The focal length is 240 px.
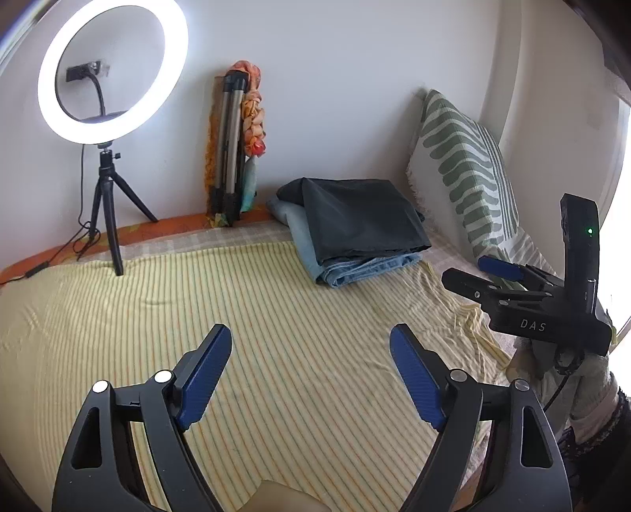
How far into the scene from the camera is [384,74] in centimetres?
46.8

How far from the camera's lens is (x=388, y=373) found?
26.0cm

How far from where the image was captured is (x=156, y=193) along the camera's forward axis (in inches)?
15.51

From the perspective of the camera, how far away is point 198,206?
465 millimetres

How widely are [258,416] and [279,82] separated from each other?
0.540m

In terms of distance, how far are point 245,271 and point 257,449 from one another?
252 millimetres

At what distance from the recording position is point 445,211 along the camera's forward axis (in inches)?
23.69

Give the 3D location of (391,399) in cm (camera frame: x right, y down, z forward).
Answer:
(9.3, 16.2, 23.2)

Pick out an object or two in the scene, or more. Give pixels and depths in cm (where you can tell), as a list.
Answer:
- lit ring light (111, 71)
- yellow striped sheet (236, 295): 31.8 cm

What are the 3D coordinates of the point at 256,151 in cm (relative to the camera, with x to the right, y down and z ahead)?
(-9.6, -18.8, 38.6)

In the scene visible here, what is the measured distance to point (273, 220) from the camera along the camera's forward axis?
1.637 feet

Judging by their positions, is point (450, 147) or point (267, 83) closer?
point (267, 83)

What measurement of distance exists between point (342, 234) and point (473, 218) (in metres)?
0.447

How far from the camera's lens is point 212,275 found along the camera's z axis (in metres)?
0.338

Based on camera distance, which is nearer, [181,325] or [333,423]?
[333,423]

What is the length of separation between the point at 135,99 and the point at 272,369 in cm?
40.0

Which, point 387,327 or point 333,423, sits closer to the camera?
point 333,423

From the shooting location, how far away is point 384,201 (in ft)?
1.429
